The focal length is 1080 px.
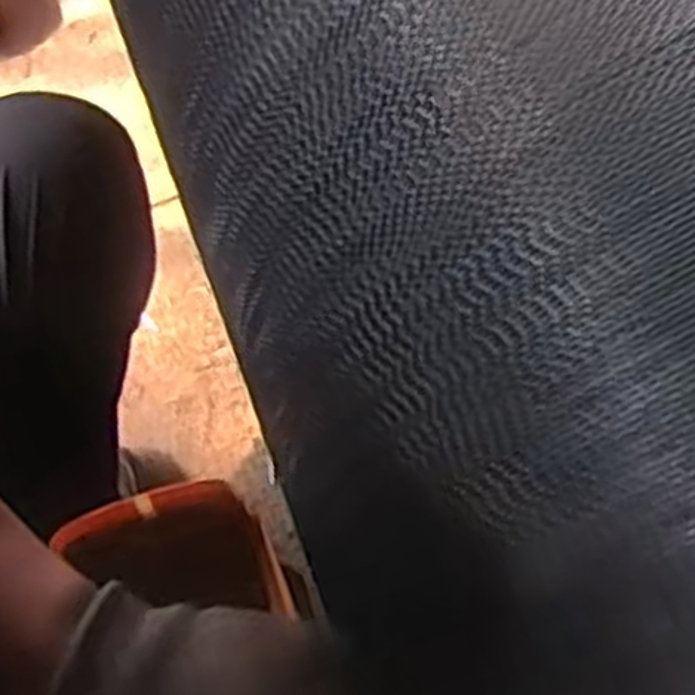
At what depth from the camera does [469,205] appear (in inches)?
17.33

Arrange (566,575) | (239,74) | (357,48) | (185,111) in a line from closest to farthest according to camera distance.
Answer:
(566,575), (357,48), (239,74), (185,111)

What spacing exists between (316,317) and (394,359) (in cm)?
5.6

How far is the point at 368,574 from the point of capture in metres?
0.457

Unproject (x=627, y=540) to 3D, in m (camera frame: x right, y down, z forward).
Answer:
(0.101, 0.069, 0.398)

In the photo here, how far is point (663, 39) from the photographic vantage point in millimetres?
403

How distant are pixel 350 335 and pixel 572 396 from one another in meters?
0.117

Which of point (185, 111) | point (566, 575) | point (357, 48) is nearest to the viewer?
point (566, 575)

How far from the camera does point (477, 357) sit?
1.451 ft

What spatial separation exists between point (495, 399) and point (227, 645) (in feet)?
0.463

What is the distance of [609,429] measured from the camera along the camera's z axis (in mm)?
402

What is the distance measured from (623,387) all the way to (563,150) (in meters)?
0.094

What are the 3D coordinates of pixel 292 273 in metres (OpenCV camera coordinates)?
(-0.026, -0.036, 0.521)

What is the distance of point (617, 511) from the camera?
1.313ft

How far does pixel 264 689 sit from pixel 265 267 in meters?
0.201

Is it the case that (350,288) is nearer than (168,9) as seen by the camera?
Yes

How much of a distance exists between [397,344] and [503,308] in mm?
55

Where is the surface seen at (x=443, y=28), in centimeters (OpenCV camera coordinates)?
(4.1, -13.5, 44.8)

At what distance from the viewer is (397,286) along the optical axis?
467 millimetres

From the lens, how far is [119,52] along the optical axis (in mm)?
1118

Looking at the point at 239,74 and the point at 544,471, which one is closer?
the point at 544,471

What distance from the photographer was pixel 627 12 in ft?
1.341
